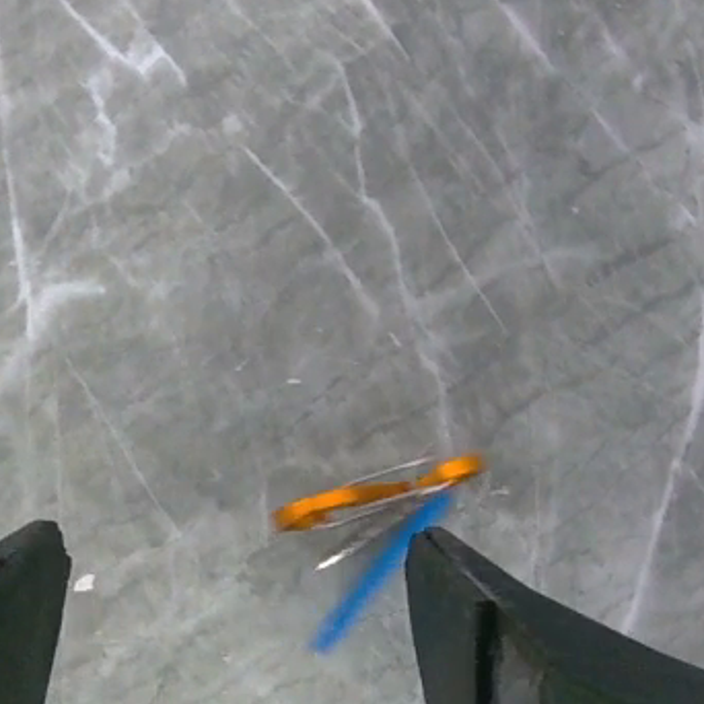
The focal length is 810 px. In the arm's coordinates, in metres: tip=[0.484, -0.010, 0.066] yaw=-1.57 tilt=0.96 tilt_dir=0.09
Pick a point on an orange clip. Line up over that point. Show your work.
Orange clip: pixel (313, 511)
Where the gripper would land: (285, 526)
Offset right in the picture ≈ 0.008 m
Offset up in the picture ≈ 0.004 m
Picture right, in the arm's axes = (cos(yaw), sin(yaw)) = (cos(-1.57), sin(-1.57)) = (0.001, -1.000)
Picture up, in the arm's axes = (-sin(yaw), cos(yaw)) = (1.000, 0.001)
Move = offset right × picture right + offset up × picture up = 0.008 × (0.001, -1.000) + 0.004 × (1.000, 0.001) = (0.004, -0.008) m
New position = tip + move = (0.484, -0.010) + (0.004, -0.008) = (0.488, -0.018) m
Distance to move = √(0.004² + (-0.008)²) = 0.009 m
Lined up before moving (within 0.02 m)? 0.009 < 0.02, so yes
